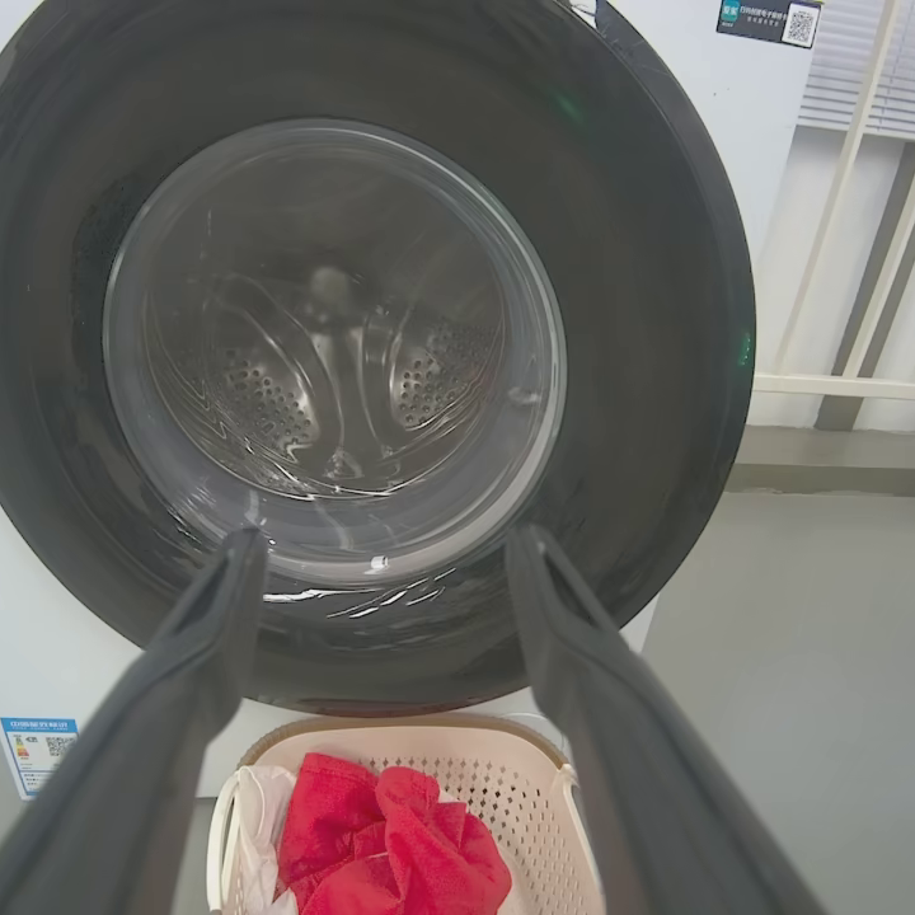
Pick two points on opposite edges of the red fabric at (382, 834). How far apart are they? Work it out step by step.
Physical span ≈ 17.4 cm
Opposite edges: (282, 834), (489, 834)
Span in pixels = 489 - 282 = 207 px
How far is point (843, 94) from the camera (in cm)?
122.4
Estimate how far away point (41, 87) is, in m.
0.332
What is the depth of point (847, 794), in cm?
67.2
